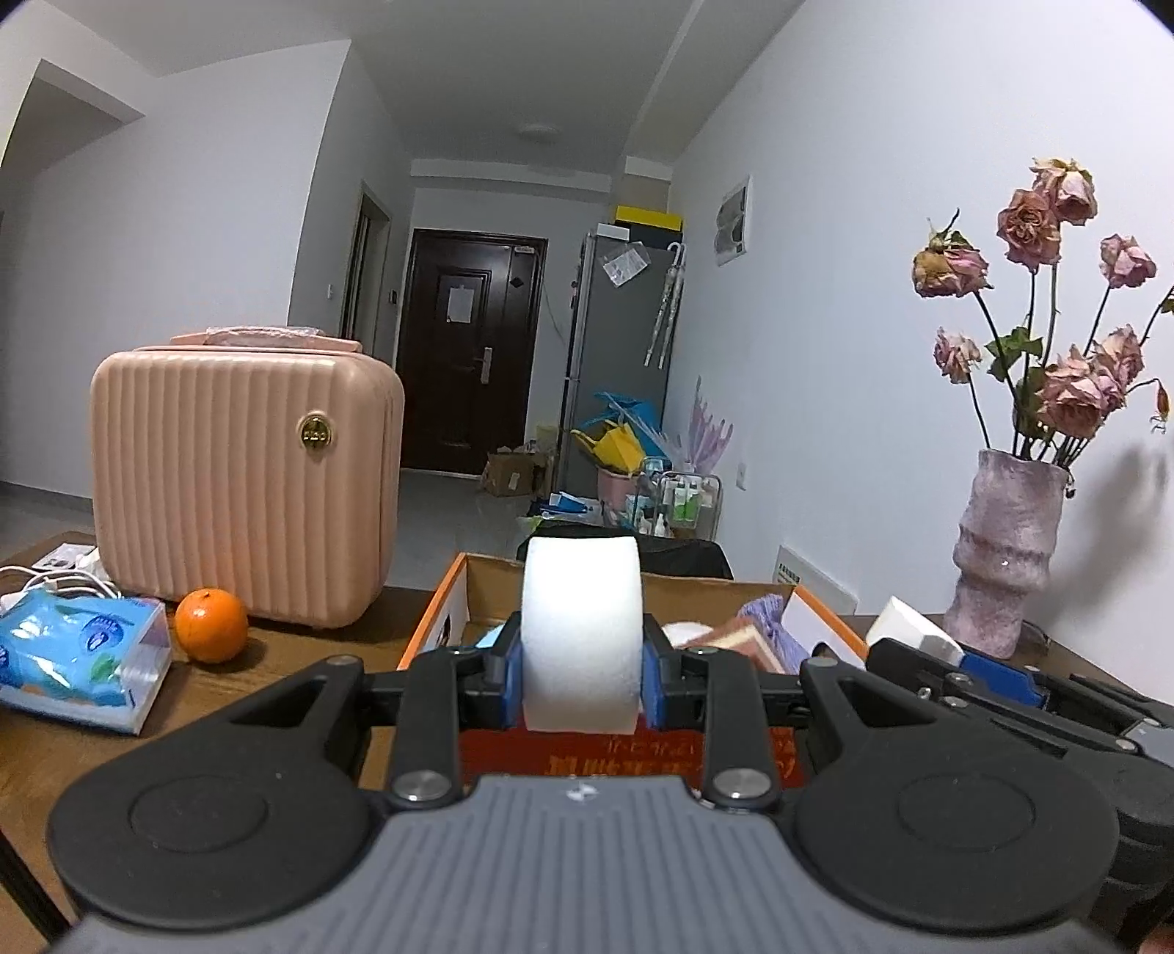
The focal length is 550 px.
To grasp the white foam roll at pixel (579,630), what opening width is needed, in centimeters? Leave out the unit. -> 2.9
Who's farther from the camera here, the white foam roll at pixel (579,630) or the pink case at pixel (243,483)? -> pink case
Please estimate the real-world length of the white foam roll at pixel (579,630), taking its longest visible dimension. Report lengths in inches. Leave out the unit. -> 2.0
